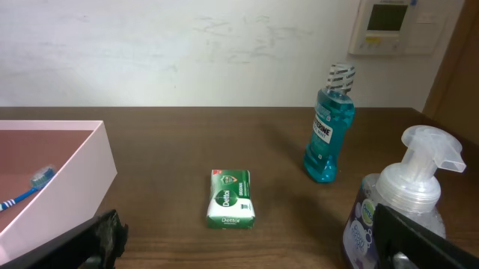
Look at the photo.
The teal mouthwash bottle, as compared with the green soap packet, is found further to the right in the image.
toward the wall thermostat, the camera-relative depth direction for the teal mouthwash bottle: farther
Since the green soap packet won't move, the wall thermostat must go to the left in the image to meet it.
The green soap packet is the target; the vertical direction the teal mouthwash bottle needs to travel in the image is down.
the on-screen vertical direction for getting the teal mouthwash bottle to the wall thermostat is up
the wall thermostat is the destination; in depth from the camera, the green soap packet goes farther
